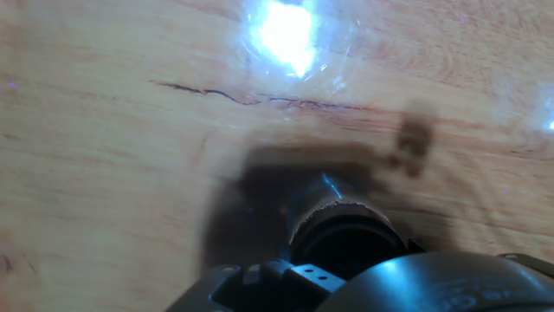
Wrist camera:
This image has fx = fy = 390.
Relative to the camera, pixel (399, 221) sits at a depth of 31.8 cm.
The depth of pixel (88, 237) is 31.7 cm.
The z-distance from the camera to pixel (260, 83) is 29.8 cm.
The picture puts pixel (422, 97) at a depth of 30.1 cm.
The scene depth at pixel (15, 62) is 29.3 cm.
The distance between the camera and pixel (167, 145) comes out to 30.5 cm.
